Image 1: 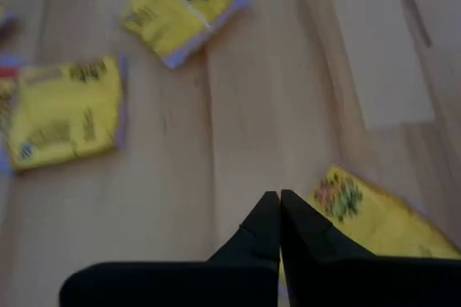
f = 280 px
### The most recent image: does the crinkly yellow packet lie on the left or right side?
left

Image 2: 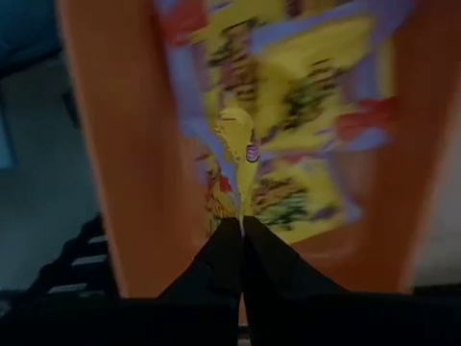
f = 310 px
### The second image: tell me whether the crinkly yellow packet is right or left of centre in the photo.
right

